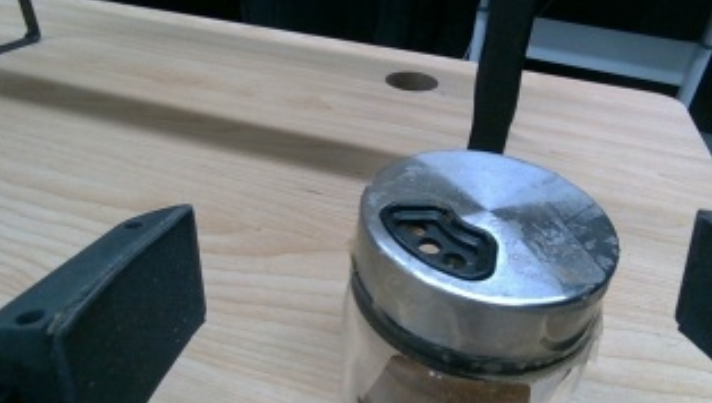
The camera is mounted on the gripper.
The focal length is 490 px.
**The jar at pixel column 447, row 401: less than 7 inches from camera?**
yes

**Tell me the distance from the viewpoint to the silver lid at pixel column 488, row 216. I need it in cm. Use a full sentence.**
Along the camera's viewing axis, the silver lid at pixel column 488, row 216 is 10.1 centimeters out.

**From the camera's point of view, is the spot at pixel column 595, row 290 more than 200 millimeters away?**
no

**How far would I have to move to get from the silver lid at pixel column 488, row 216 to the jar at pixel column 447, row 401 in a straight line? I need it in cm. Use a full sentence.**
The silver lid at pixel column 488, row 216 and the jar at pixel column 447, row 401 sit about 3.8 centimeters from each other.

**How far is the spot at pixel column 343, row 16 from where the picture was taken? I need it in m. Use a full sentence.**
In this image, the depth of the spot at pixel column 343, row 16 is roughly 2.149 meters.

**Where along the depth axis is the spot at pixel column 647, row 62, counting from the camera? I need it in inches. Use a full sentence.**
From the lens, the spot at pixel column 647, row 62 is about 63.3 inches away.

